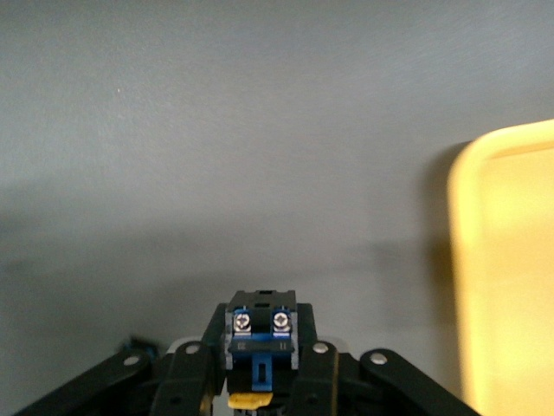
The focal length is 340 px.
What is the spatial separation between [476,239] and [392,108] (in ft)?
0.376

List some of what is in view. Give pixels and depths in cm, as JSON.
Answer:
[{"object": "tray", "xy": [510, 260], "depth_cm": 27.0}]

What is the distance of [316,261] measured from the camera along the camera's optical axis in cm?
29.0

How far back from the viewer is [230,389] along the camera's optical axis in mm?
128

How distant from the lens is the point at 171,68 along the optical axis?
0.264 m

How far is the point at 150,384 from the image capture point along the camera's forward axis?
106 mm

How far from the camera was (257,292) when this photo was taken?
15.4 cm

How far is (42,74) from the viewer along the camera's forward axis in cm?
27.3

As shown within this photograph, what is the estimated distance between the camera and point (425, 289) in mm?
286

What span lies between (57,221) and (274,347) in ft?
0.893

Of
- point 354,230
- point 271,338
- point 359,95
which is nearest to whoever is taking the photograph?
point 271,338

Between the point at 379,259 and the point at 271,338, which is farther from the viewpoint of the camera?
the point at 379,259

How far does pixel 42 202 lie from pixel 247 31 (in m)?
0.233

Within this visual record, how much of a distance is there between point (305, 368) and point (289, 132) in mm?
198

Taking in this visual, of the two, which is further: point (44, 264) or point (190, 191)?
point (44, 264)

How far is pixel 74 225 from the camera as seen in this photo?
0.302m

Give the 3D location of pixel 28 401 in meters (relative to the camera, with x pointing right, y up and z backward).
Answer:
(-0.265, -0.203, -0.352)

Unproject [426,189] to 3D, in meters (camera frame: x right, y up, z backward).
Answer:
(0.118, 0.016, -0.267)
